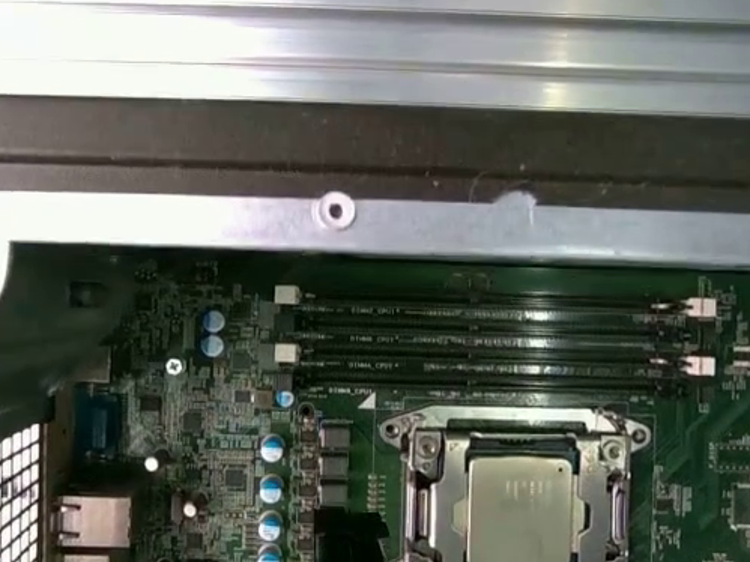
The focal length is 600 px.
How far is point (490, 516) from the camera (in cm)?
21.6
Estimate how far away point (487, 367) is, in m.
0.223
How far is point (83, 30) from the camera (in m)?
0.252
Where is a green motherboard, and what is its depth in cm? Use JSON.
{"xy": [263, 368], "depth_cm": 22.3}
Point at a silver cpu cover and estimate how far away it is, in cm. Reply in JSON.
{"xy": [517, 490], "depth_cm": 21.6}
